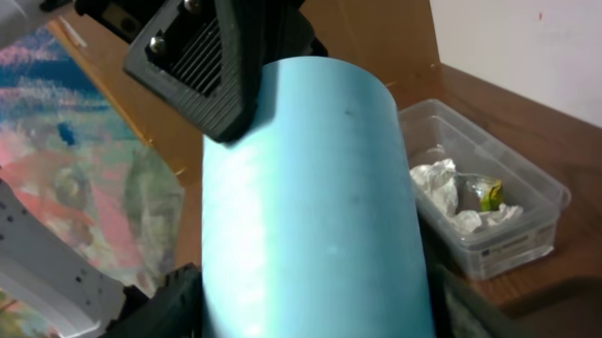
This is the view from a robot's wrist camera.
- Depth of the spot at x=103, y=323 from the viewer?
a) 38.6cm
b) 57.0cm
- a
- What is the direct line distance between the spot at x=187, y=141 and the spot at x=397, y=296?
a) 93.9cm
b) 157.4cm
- a
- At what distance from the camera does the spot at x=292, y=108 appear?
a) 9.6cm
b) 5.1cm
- a
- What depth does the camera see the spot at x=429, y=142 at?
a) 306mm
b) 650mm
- b
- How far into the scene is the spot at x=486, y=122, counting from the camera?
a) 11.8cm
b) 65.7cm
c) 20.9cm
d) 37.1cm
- b
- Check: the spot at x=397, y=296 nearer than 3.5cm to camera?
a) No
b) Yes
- a
